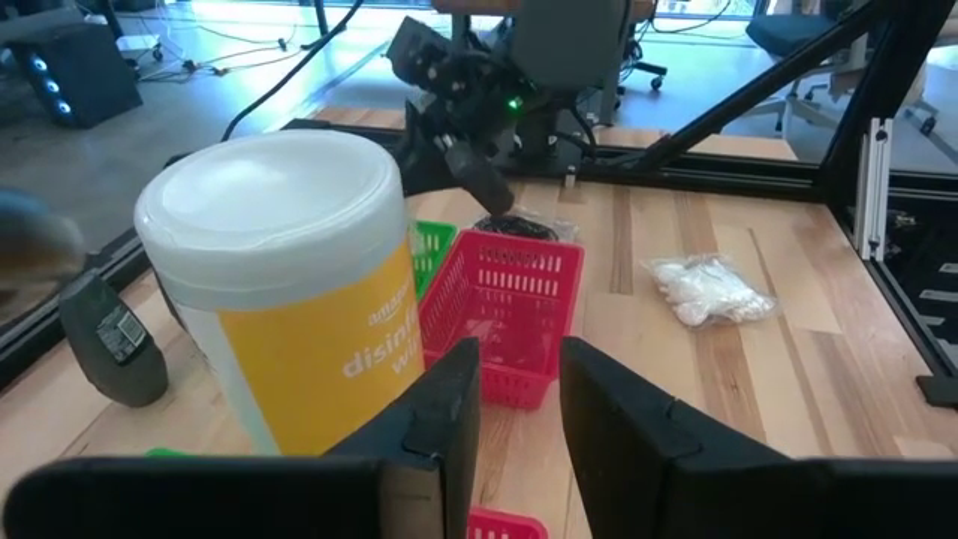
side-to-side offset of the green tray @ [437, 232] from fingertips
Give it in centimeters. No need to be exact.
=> left 5 centimeters
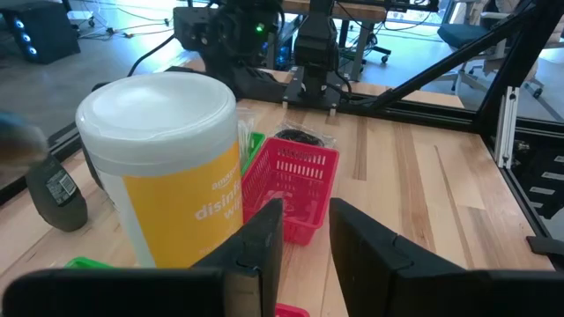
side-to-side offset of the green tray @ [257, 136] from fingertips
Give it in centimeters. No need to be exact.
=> left 5 centimeters
